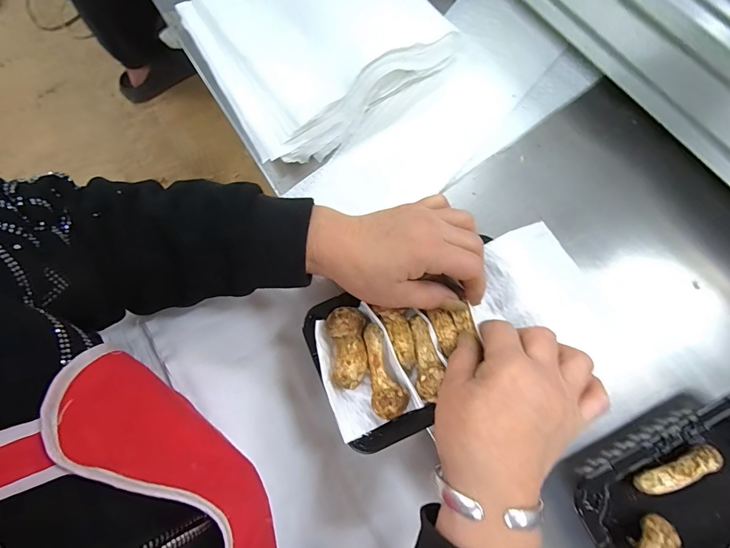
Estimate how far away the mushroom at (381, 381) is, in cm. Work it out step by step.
Edge pixels: (364, 329), (400, 414)
True span ≈ 7.5 cm
Apparent span = sqrt((400 - 364)^2 + (414 - 329)^2) = 92 px
Focal length ≈ 370 px
Depth = focal length * true span / apparent span = 370 * 7.5 / 92 = 30.2 cm
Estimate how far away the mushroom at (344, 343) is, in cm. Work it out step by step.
Edge pixels: (345, 306), (348, 389)
True span ≈ 6.8 cm
Apparent span = sqrt((348 - 345)^2 + (389 - 306)^2) = 83 px
Depth = focal length * true span / apparent span = 370 * 6.8 / 83 = 30.3 cm
